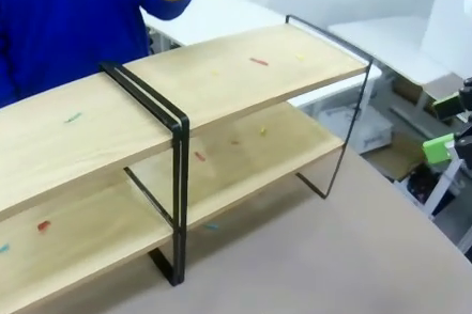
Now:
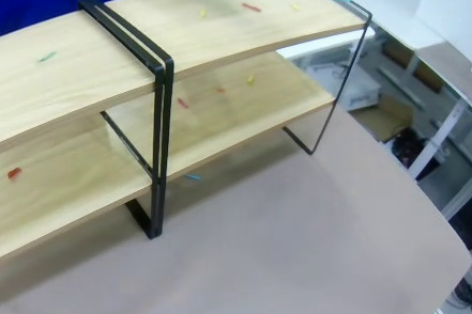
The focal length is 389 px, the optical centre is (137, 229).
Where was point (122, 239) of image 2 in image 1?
[146, 288]
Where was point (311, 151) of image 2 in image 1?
[325, 194]
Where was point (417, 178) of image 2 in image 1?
[434, 213]
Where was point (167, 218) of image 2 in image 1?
[189, 266]
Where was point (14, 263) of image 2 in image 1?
[43, 311]
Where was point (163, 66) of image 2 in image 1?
[179, 124]
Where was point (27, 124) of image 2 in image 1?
[58, 179]
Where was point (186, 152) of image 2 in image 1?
[205, 202]
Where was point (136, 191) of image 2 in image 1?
[158, 240]
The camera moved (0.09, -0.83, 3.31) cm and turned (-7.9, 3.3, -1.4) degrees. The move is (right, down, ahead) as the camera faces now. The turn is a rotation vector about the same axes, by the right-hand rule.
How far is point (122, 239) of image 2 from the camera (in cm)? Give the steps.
Same point in image 1: (146, 288)
Lens distortion: small
With the camera's turn undone = (146, 288) rotated by (7.9, -3.3, 1.4) degrees = (123, 234)
Disparity in y = 234 − 239 = -5 px, too small to triangulate
Depth ≈ 68.0 cm
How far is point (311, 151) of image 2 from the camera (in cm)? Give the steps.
Same point in image 1: (325, 194)
Lens distortion: too large to triangulate
Depth ≈ 78.3 cm
